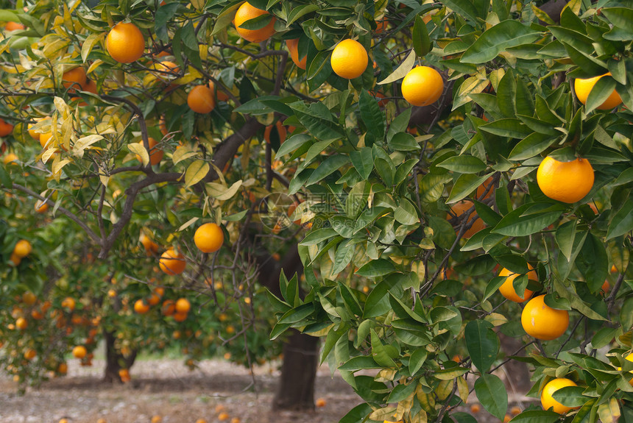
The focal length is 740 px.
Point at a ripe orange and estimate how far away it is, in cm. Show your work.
Location: (565, 179)
Edges: (536, 176), (592, 182)
Apparent span = sqrt((592 - 536)^2 + (182 - 176)^2) = 56 px
Physical span: about 7.1 cm
Distance from the camera = focal length * physical span / apparent span = 740 * 7.1 / 56 = 93.8 cm
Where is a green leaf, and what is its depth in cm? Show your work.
Location: (498, 40)
Edges: (461, 57), (530, 27)
Apparent span = sqrt((530 - 461)^2 + (57 - 27)^2) = 75 px
Physical span: about 10.2 cm
Distance from the camera = focal length * physical span / apparent span = 740 * 10.2 / 75 = 100.6 cm
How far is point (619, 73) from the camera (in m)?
0.91
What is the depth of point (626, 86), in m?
0.92
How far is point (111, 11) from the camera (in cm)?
134.0
